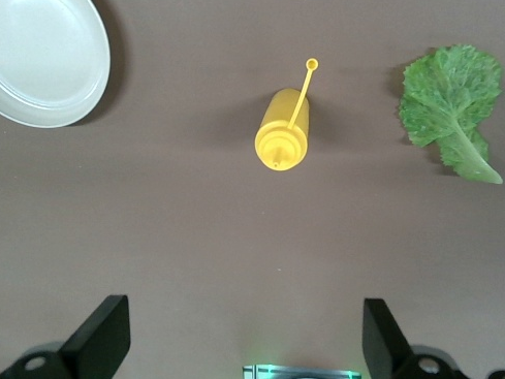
Operator: Shift the hand to face the yellow squeeze bottle: how much over and up or down? Don't use digits.
Robot: Right: one inch, up: two inches
Operator: In the camera's picture, would you move the gripper up or down to point at the lettuce leaf?
Robot: Up
Operator: The lettuce leaf, relative to the gripper: left side or right side?
Robot: Right
Operator: Still short of the yellow squeeze bottle after the jaws advance 13 inches straight ahead? Yes or no?
Robot: No
